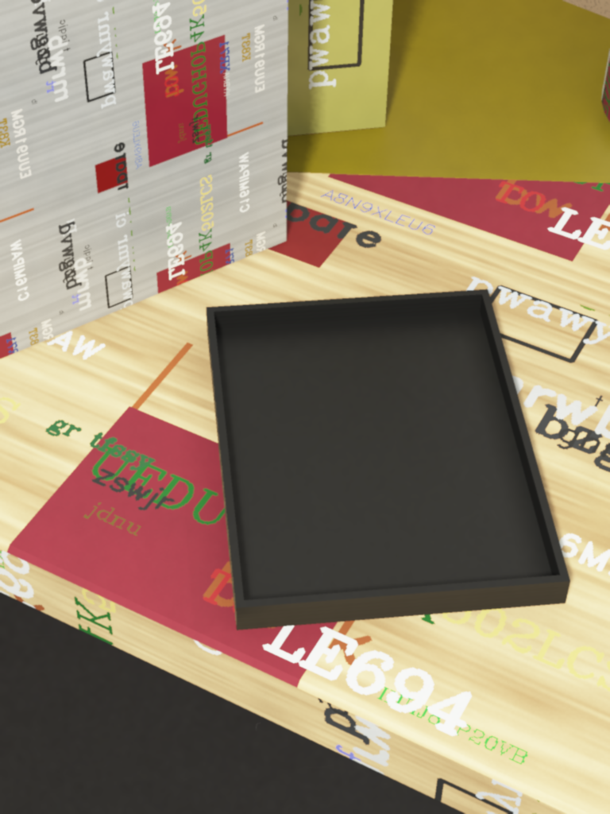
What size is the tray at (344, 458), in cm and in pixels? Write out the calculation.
Real size ≈ 10.8 cm
Edge pixels: (221, 468), (530, 443)
Size in the image = sqrt((530 - 221)^2 + (468 - 443)^2) = 310 px
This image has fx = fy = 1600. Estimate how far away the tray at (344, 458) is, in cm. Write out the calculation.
Depth = focal length * real size / size in the image = 1600 * 10.8 / 310 = 55.7 cm
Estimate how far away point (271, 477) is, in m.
0.55
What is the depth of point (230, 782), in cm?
129.3
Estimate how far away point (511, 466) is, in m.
0.56
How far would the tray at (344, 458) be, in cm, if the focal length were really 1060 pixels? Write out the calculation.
Depth = focal length * real size / size in the image = 1060 * 10.8 / 310 = 36.9 cm
